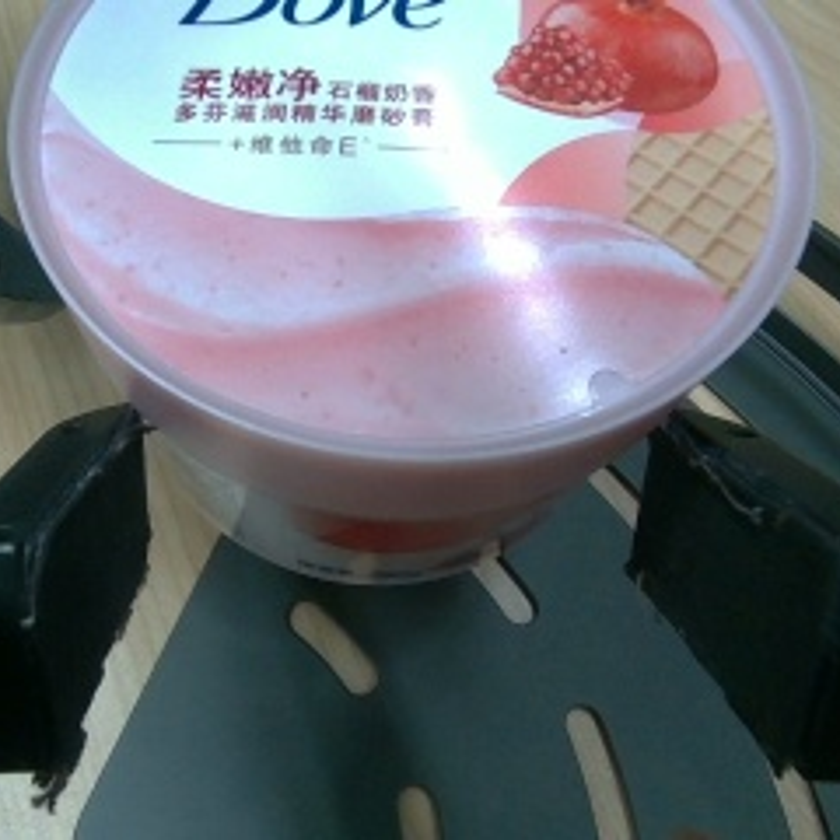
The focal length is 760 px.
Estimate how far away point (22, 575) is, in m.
0.06
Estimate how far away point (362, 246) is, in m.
0.07
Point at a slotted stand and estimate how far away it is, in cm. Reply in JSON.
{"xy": [453, 719], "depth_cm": 16.3}
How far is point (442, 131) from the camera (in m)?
0.07
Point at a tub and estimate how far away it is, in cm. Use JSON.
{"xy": [400, 299], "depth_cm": 6.9}
